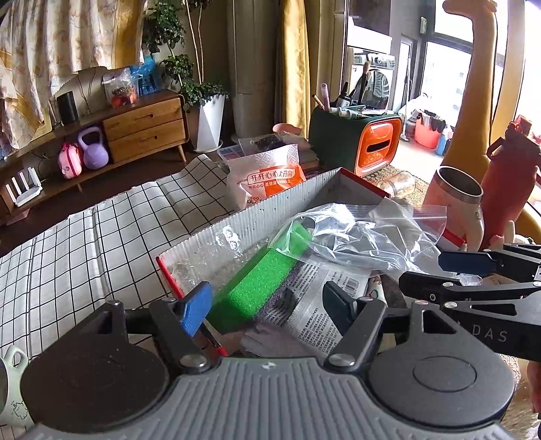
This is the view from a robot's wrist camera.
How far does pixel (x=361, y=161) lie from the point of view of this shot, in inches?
18.3
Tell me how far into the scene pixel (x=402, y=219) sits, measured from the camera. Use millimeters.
242
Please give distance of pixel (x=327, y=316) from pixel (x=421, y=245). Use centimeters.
11.6
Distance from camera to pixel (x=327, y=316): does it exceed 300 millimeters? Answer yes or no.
No
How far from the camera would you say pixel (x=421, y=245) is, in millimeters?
208
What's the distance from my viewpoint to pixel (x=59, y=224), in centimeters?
40.0
